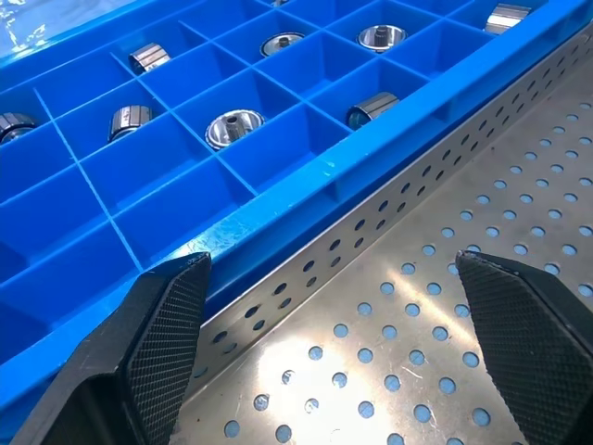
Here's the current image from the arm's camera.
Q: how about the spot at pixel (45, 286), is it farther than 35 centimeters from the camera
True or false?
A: False.
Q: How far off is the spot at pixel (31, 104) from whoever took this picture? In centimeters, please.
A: 24.4 centimeters.
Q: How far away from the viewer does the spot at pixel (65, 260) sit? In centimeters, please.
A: 15.8 centimeters.
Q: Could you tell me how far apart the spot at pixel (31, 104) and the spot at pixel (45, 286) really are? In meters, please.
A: 0.152 meters.
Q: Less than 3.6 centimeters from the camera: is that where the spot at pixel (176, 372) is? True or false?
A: False.
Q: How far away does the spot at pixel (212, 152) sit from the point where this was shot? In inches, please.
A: 7.2 inches.
